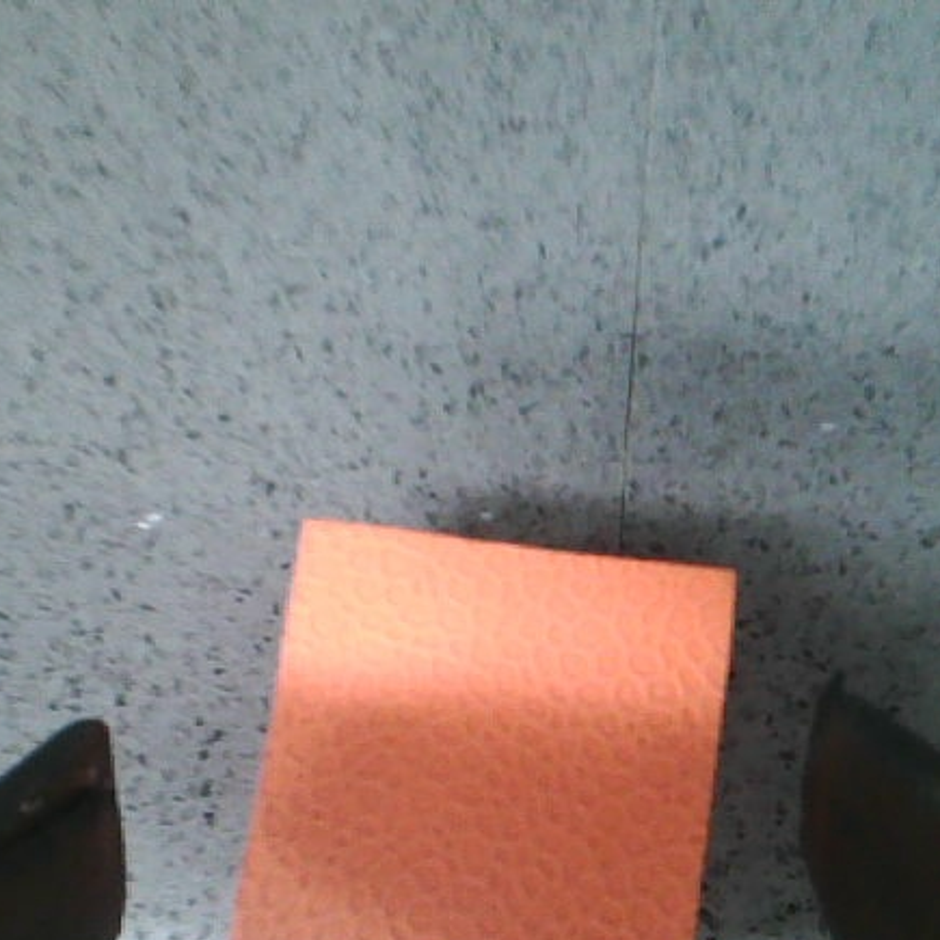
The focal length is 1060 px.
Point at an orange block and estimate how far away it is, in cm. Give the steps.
Position in the image: (480, 822)
Endpoints: (267, 754), (709, 809)
Size in the image = √((709 − 267)² + (809 − 754)²) = 445 px
True size ≈ 5.9 cm
Distance = focal length × true size / size in the image = 1060 × 5.9 / 445 = 14.1 cm
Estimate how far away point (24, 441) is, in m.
0.225
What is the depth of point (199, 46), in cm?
24.6
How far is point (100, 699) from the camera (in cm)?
21.1
